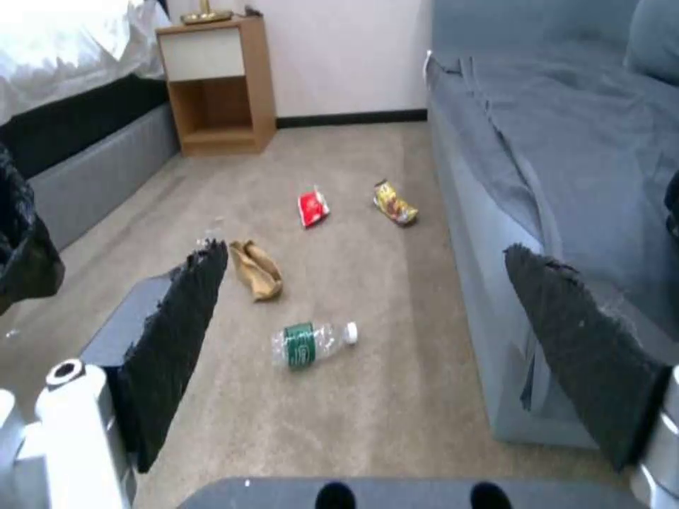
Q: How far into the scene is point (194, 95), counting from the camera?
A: Approximately 180.5 centimeters
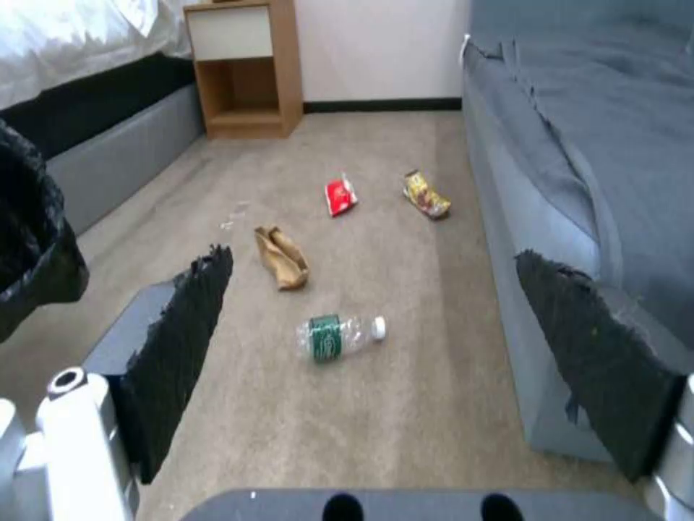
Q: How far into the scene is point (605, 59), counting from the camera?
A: Approximately 81.3 centimeters
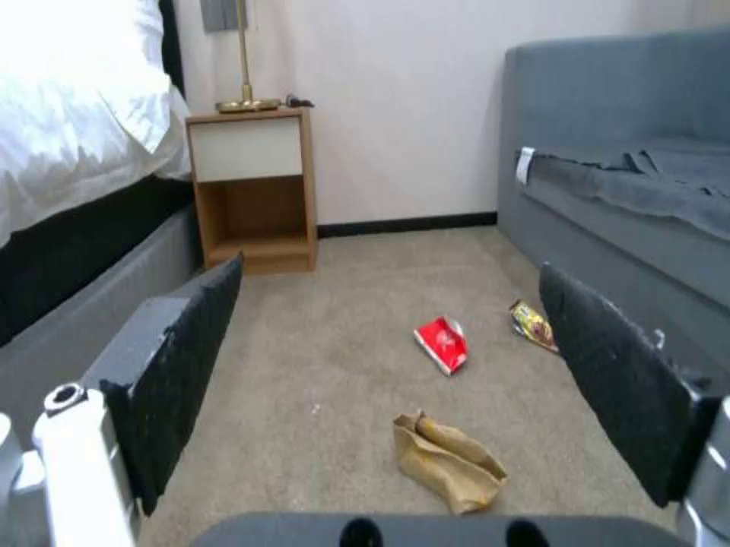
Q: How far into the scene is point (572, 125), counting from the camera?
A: Approximately 148.6 centimeters
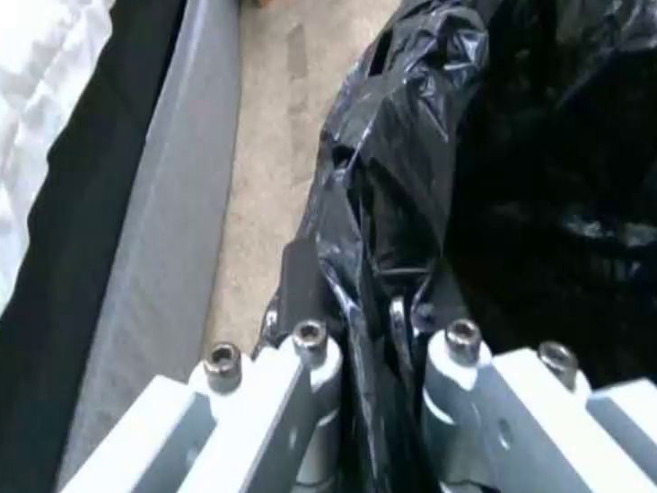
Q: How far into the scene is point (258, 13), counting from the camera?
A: Approximately 126.7 centimeters
